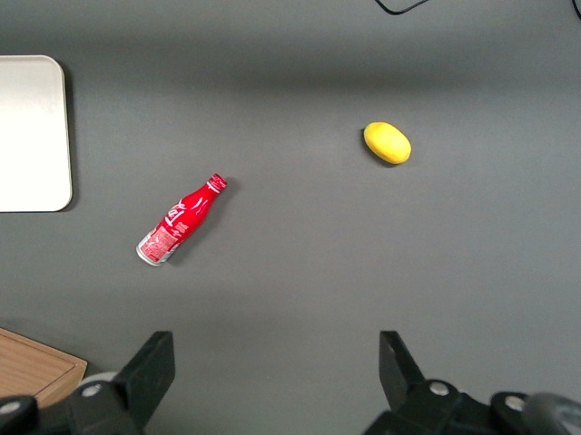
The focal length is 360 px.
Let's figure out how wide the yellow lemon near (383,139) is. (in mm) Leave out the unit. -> 47
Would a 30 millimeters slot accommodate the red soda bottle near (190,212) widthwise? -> nope
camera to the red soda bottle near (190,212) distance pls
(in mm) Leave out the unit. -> 543
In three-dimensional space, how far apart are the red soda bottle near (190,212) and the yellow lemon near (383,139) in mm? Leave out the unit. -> 311
